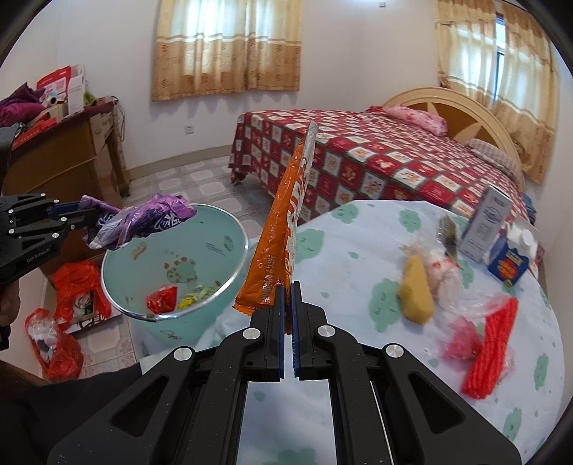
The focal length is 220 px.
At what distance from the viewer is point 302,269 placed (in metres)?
0.241

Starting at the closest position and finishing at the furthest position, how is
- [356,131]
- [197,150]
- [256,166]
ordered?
[356,131], [256,166], [197,150]

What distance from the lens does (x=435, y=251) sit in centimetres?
23.8

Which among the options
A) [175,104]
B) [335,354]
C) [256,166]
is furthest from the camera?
[175,104]

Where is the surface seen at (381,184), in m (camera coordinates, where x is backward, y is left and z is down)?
(-0.612, -0.297, -0.151)

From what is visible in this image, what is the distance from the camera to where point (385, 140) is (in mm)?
834

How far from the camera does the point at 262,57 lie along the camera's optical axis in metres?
1.654

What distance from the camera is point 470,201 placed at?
0.453 metres

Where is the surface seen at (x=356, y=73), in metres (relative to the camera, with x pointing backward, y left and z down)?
(-2.327, -1.004, -2.226)

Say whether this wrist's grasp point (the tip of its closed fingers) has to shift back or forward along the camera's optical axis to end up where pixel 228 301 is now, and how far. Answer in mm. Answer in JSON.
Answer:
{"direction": "forward", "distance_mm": 107}

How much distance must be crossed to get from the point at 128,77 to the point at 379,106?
246.0cm

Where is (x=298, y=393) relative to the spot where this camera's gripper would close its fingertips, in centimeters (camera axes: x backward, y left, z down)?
(-0.8, -1.1, 8.4)

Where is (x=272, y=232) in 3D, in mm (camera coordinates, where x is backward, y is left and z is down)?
(-146, 7, -1)

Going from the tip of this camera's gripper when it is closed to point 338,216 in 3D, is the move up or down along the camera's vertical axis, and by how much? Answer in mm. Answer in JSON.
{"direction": "up", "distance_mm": 63}

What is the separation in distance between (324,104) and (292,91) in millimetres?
514

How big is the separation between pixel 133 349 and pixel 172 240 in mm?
645

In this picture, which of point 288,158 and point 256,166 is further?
point 256,166

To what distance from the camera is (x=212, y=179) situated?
68.54 inches

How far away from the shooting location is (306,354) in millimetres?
69

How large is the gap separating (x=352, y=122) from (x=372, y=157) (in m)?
0.718

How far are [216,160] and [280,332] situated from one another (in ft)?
7.345

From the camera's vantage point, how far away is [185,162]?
6.502 ft

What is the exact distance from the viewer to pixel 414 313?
0.624 ft

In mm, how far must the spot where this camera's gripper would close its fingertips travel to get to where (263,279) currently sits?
20

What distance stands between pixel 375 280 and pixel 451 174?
2.199 feet

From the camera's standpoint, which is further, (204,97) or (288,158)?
(204,97)
